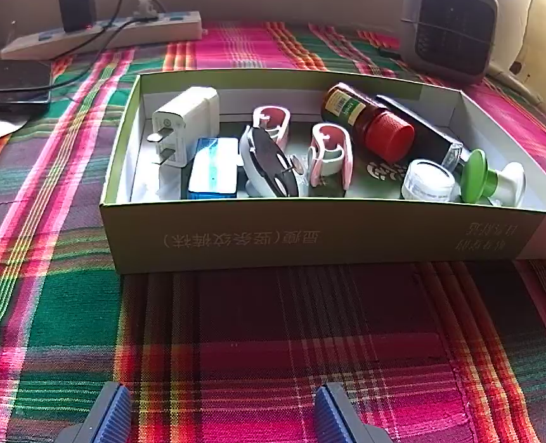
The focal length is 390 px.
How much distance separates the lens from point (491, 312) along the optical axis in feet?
0.518

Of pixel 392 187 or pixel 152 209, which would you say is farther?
pixel 392 187

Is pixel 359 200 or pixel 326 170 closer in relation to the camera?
pixel 359 200

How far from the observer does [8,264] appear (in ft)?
0.491

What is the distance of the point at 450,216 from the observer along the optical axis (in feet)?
0.508

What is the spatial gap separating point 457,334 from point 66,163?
0.752ft

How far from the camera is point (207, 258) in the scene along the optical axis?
0.150m

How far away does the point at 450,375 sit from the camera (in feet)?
0.430

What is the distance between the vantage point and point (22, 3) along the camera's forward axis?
1.554ft

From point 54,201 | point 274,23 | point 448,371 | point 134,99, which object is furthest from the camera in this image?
point 274,23

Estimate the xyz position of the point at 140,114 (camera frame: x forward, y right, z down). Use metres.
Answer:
(0.230, -0.080, -0.070)

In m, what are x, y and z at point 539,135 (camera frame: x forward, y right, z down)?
(0.358, 0.300, -0.109)

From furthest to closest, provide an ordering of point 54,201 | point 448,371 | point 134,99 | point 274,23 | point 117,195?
point 274,23 > point 134,99 > point 54,201 > point 117,195 > point 448,371

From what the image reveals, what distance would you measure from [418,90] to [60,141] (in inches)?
10.11

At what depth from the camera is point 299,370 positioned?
0.419 ft

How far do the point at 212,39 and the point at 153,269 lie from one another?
38.1 centimetres

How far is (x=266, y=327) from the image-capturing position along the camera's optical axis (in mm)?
140

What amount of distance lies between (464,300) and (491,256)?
1.45 inches

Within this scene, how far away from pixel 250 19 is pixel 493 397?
584 mm

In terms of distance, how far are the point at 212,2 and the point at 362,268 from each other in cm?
53.0

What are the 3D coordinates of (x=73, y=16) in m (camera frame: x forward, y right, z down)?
(0.394, -0.231, -0.270)

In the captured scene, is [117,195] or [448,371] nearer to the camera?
[448,371]

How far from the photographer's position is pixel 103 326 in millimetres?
132
